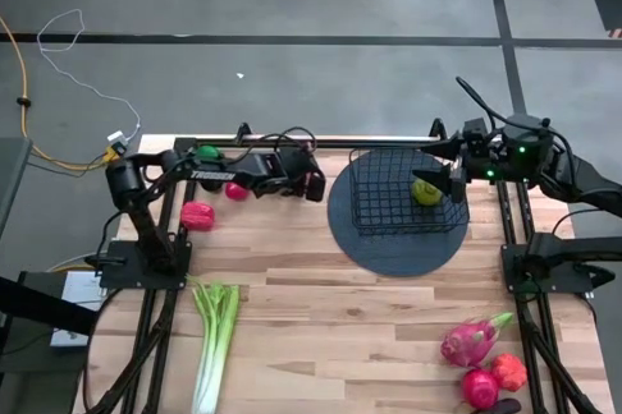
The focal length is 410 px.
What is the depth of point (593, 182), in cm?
67.0
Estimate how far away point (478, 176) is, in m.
0.738
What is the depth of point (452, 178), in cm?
68.1
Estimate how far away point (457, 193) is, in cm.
69.4
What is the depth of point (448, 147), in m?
0.798
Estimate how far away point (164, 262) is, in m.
0.923
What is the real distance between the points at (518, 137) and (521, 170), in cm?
8.4
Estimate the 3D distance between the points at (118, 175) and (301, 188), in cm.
43.9
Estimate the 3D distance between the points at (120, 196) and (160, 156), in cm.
9.6
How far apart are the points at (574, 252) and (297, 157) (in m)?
0.615
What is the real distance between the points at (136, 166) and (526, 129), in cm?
66.7
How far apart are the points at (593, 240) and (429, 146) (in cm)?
39.1
